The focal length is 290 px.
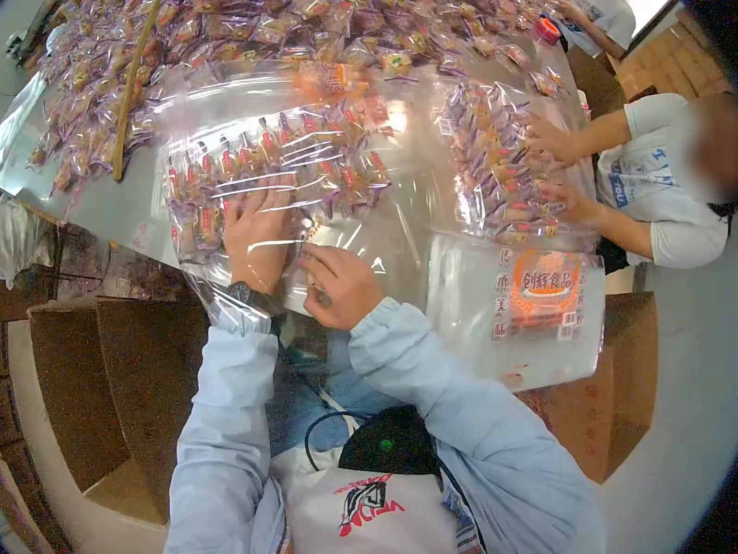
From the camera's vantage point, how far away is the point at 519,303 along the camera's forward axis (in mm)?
439

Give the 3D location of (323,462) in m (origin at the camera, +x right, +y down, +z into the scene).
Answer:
(-0.063, 0.287, 0.368)

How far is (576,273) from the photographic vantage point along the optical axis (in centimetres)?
45.4

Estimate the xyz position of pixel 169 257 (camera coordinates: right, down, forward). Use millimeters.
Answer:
(-328, -32, 385)

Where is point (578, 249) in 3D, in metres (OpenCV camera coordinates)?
(0.415, -0.052, 0.445)

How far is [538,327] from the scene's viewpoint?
447 millimetres

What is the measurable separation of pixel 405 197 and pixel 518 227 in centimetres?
19.4

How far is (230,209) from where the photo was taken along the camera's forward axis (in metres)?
0.338

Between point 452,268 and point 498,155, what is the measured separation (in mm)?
223

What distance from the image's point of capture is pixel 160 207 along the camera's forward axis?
0.388 metres

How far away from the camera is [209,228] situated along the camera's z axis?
1.143ft

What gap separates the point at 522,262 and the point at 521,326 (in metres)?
0.109

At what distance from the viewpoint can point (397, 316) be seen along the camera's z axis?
0.383 m

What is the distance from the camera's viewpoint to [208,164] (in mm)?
347

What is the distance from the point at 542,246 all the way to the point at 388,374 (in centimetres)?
33.8

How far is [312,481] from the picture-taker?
32.6 centimetres

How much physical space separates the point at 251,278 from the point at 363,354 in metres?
0.186

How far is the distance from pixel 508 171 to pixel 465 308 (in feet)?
0.811

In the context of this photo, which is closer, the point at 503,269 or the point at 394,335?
the point at 394,335
